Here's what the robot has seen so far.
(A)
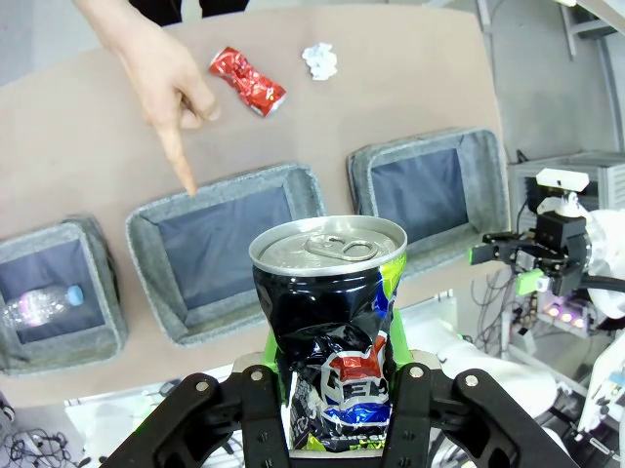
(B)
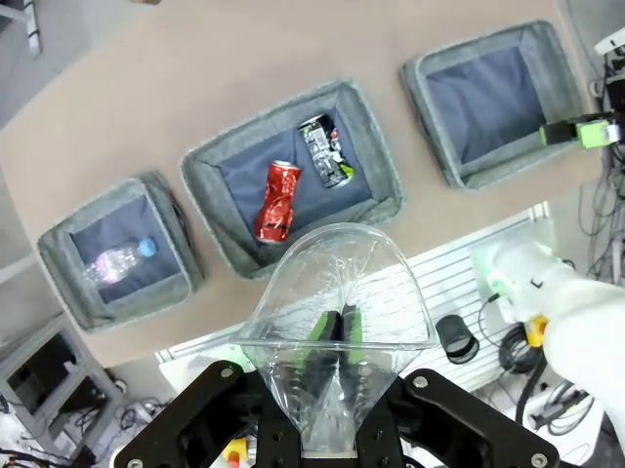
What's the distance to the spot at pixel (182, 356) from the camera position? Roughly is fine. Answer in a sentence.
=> The distance between the camera and the spot at pixel (182, 356) comes out to 824mm.
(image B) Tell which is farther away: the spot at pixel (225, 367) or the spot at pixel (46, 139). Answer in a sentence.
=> Of the spot at pixel (225, 367) and the spot at pixel (46, 139), the one with the larger depth is the spot at pixel (46, 139).
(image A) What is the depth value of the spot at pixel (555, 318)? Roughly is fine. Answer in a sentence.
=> The camera is separated from the spot at pixel (555, 318) by 1991mm.
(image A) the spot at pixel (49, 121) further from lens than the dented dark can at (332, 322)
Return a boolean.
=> True
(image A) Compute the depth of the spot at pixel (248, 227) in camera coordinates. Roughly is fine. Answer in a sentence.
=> Measured from the camera, the spot at pixel (248, 227) is 572mm away.
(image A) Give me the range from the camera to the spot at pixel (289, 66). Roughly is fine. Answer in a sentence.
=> The camera sees the spot at pixel (289, 66) at a depth of 546mm.
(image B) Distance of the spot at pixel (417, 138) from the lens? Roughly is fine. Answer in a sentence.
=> Along the camera's viewing axis, the spot at pixel (417, 138) is 552mm out.
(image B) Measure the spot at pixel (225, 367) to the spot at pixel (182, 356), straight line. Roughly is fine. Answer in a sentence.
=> A straight line from the spot at pixel (225, 367) to the spot at pixel (182, 356) would be 822mm long.
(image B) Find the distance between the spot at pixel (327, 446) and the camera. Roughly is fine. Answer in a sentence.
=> The distance between the lens and the spot at pixel (327, 446) is 80mm.
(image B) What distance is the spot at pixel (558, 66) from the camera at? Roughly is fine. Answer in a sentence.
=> The picture puts the spot at pixel (558, 66) at a depth of 460mm.
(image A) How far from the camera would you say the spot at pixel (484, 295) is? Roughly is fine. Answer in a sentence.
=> The spot at pixel (484, 295) lies at roughly 1945mm from the camera.
